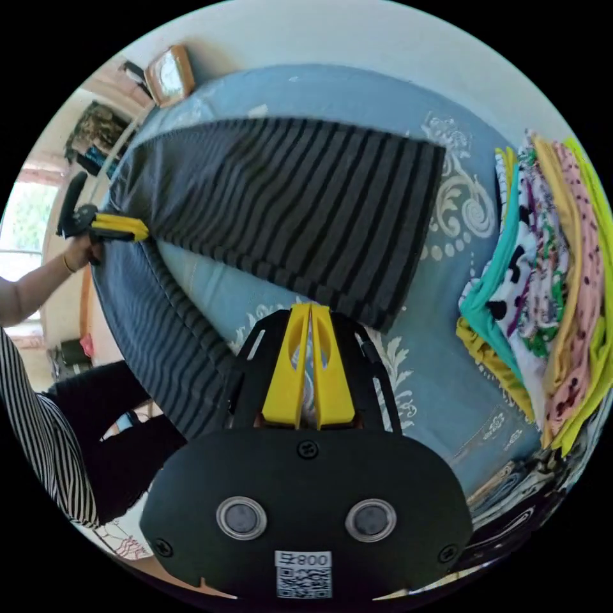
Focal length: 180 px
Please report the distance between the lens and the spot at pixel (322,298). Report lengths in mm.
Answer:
174 millimetres, roughly.
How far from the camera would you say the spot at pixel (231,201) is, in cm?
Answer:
The depth is 19.0 centimetres.
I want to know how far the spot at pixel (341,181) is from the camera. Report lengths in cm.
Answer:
Approximately 16.8 centimetres.
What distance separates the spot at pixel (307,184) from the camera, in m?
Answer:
0.175 metres from the camera.
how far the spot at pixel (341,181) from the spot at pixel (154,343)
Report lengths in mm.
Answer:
Just about 351 millimetres.
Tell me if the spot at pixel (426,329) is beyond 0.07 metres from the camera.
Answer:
Yes
